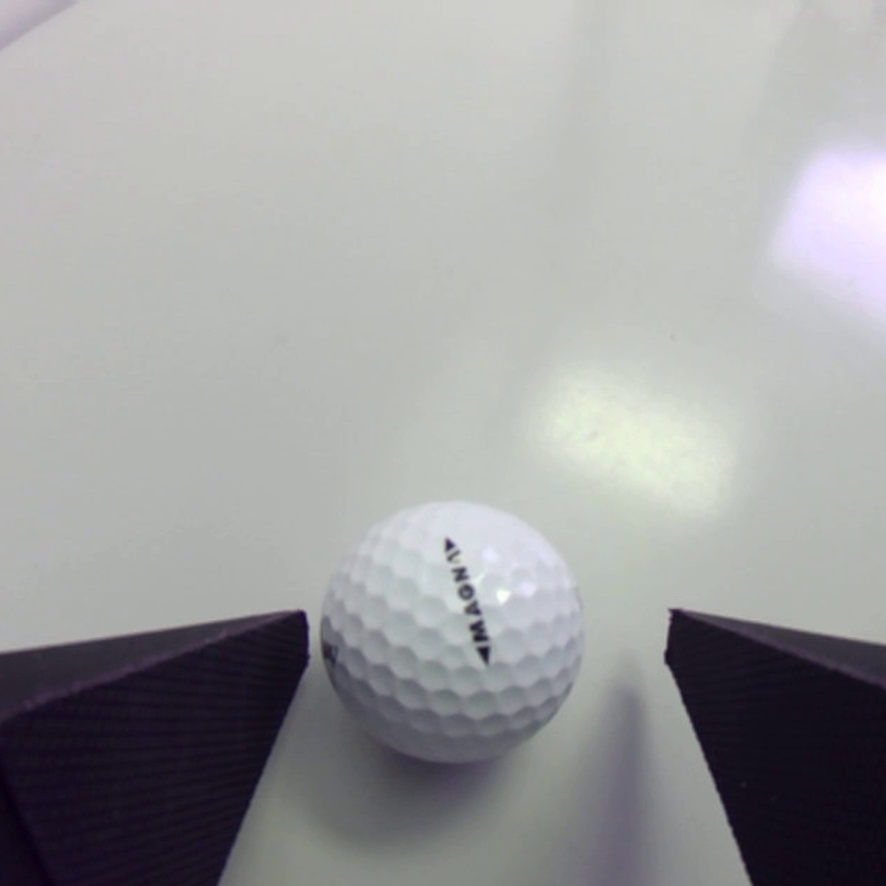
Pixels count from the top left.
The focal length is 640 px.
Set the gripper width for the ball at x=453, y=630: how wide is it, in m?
0.040 m.
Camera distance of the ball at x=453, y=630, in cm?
8.5 cm.
